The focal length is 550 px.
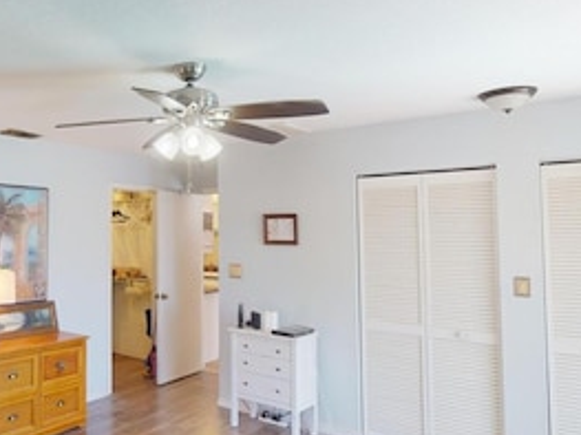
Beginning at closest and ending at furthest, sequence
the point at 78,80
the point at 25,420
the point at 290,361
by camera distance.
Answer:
the point at 78,80, the point at 25,420, the point at 290,361

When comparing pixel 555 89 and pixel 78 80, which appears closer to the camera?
pixel 78 80

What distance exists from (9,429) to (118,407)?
4.02 ft

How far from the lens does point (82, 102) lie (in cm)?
298

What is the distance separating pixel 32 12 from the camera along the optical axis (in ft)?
5.71

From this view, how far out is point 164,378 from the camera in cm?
532

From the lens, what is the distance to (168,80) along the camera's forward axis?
2.65 m

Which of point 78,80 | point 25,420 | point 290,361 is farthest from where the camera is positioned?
point 290,361

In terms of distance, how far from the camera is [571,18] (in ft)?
7.79

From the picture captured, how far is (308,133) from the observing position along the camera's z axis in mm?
4434

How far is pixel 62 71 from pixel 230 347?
2.82 m

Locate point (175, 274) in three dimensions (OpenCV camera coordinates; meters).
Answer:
(-1.19, 0.58, 5.46)

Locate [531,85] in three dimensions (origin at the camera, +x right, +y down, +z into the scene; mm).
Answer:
(1173, -699, 3329)

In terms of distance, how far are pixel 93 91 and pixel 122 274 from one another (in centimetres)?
398

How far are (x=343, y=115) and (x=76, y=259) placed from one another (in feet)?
8.10

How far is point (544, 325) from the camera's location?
3.83 m

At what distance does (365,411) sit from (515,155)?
6.62 ft

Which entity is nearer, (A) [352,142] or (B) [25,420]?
(B) [25,420]

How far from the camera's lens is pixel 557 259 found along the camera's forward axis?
12.6 feet

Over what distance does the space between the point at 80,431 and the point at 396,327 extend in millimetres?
2419

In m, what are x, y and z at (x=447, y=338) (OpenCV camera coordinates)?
(0.96, 0.81, 4.13)

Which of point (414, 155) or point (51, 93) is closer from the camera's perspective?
point (51, 93)

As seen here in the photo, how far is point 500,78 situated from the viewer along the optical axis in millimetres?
3141
